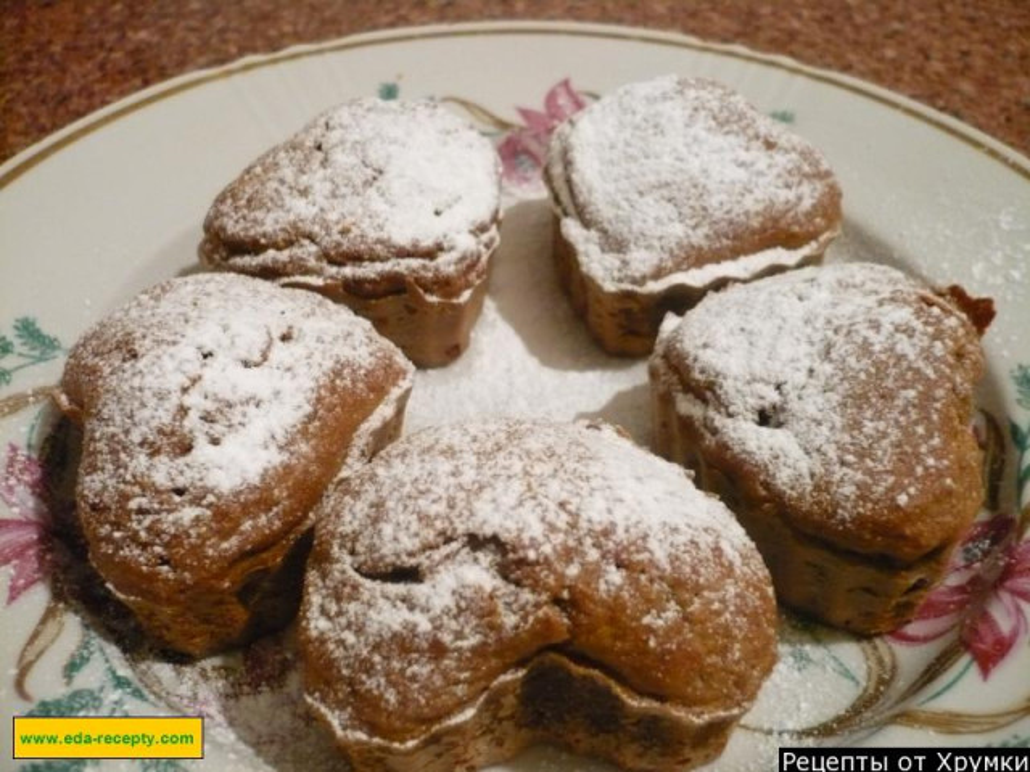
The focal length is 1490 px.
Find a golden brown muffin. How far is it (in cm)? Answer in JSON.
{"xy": [219, 444], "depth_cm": 25.1}
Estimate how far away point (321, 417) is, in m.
0.26
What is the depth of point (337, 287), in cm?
29.0
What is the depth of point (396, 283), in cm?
29.2
